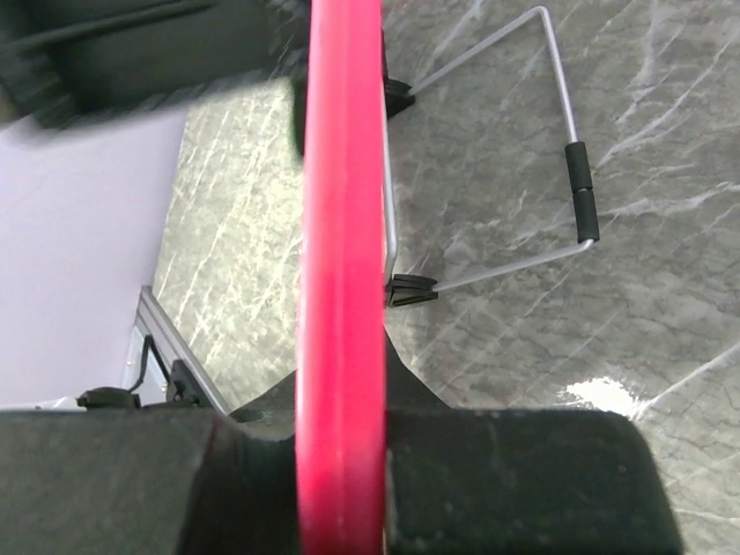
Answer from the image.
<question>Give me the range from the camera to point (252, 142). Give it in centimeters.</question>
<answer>Approx. 51.4 centimeters</answer>
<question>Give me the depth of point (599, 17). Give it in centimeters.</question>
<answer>Approx. 24.6 centimeters</answer>
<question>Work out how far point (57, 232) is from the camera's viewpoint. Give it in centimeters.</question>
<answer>Approx. 64.2 centimeters</answer>
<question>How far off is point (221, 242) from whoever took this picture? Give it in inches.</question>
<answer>Approx. 22.0 inches</answer>
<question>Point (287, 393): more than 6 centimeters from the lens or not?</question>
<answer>Yes</answer>
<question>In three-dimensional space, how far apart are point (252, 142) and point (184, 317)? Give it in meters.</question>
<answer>Approx. 0.275 meters</answer>
